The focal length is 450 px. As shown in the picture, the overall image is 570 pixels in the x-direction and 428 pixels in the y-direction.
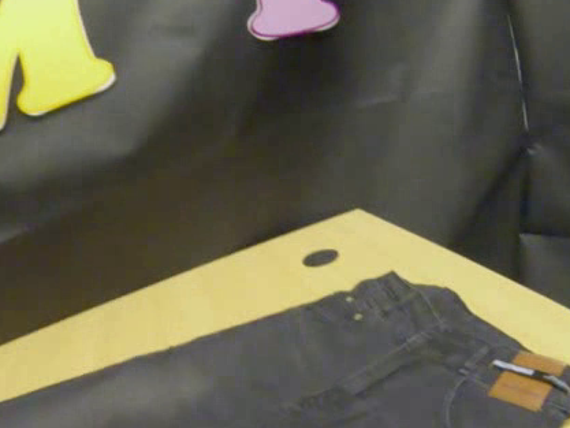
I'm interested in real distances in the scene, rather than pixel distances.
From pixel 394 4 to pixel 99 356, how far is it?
80.9 cm

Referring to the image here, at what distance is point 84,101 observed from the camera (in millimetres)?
578

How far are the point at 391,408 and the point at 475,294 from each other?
0.709 ft

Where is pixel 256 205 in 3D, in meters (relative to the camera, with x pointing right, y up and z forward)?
(-0.048, 0.016, 0.738)

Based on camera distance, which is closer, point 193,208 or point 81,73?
point 81,73

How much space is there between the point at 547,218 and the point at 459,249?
23.5 centimetres

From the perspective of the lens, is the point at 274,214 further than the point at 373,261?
Yes

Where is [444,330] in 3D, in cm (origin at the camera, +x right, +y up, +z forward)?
(14.3, -11.5, 35.8)

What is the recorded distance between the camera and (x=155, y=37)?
1.927 feet

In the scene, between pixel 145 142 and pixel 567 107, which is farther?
pixel 567 107

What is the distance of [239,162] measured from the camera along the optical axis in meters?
0.70

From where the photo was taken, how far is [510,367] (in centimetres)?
28.2

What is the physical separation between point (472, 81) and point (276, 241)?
1.694 feet

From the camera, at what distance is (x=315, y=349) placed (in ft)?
1.30

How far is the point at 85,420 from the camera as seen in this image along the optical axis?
1.211 ft

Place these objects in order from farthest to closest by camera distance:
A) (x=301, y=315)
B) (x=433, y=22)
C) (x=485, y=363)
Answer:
(x=433, y=22)
(x=301, y=315)
(x=485, y=363)

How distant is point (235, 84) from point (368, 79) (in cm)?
24.3

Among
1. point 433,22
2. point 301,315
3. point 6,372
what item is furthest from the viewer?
point 433,22

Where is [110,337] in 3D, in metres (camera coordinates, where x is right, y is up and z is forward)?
(-0.256, -0.189, 0.570)

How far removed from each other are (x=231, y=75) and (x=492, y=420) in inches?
24.09

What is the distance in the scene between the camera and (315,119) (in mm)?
732

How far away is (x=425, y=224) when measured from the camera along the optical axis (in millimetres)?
830

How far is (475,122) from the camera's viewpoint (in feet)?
2.60
